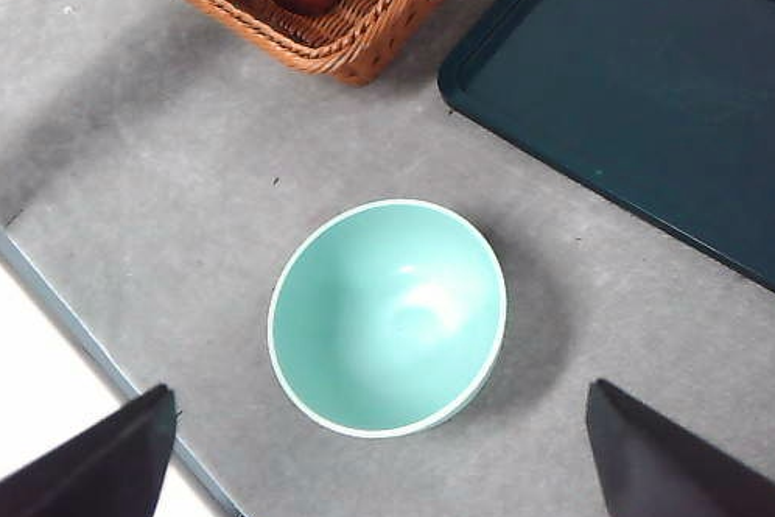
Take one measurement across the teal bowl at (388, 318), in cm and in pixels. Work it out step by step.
Real size ≈ 12.2 cm
Edges: (268, 319), (504, 319)
Size in the image = 504 - 268 = 236 px
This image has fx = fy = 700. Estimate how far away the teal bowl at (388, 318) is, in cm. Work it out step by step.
Distance = focal length * real size / size in the image = 700 * 12.2 / 236 = 36.2 cm
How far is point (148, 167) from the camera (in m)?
0.506
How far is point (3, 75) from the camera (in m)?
0.606
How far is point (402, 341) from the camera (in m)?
0.387
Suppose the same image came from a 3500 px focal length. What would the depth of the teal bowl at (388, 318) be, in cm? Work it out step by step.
Distance = focal length * real size / size in the image = 3500 * 12.2 / 236 = 180.9 cm
